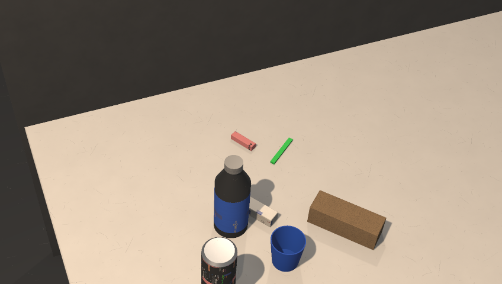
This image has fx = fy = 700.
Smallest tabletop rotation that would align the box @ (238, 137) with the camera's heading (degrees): 55
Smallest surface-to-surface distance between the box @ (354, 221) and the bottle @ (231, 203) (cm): 10.5
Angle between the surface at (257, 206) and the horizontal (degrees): 0
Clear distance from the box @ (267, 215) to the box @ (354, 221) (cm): 5.3
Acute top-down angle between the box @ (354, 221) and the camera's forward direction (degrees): 66
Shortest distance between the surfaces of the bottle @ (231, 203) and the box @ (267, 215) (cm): 0.5
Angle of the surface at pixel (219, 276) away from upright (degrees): 0
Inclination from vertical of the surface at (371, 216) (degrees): 90
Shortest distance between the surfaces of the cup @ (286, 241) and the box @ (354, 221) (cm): 6.4
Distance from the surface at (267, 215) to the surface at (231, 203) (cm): 10.7
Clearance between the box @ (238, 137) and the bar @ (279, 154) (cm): 4.3
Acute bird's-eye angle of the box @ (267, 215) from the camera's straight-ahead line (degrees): 59
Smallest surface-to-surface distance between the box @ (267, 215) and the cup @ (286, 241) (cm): 4.6
